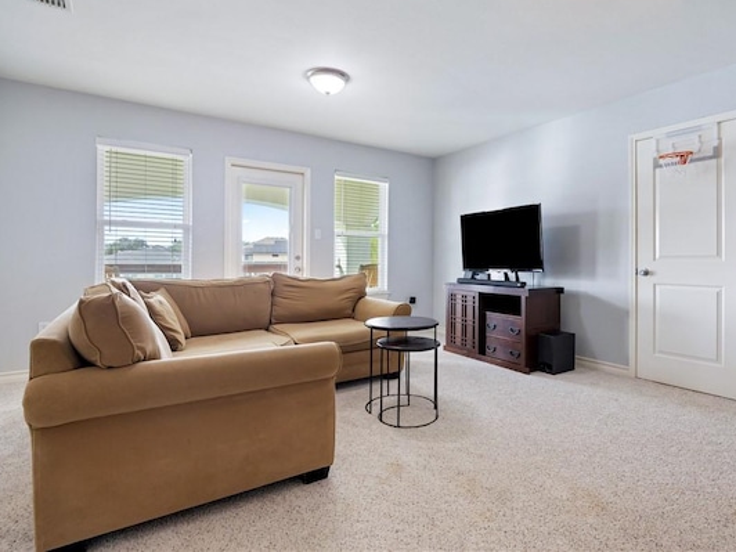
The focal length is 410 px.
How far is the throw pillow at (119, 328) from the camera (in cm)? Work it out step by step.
Edges: (68, 334), (162, 334)
True span ≈ 33.0 cm
Apparent span = 162 - 68 = 94 px
Distance = focal length · true span / apparent span = 410 · 33.0 / 94 = 143.9 cm
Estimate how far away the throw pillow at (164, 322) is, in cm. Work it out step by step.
Edges: (152, 292), (181, 351)
True span ≈ 41.5 cm
Apparent span = √((181 - 152)² + (351 - 292)²) = 66 px
Distance = focal length · true span / apparent span = 410 · 41.5 / 66 = 257.8 cm
